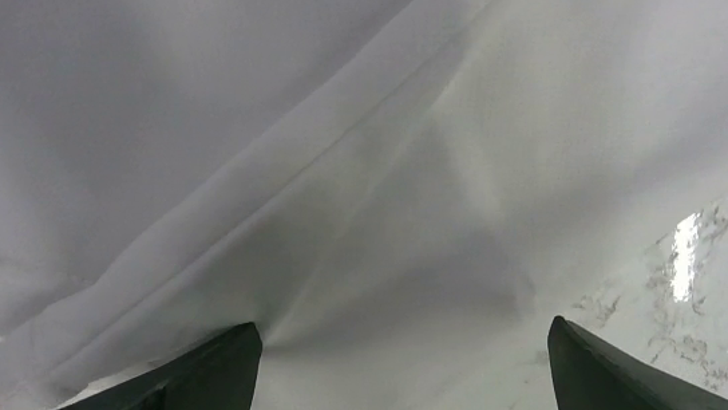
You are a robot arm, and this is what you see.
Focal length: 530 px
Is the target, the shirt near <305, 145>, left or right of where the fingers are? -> Easy: left.
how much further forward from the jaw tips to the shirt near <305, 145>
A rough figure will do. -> 2 cm.
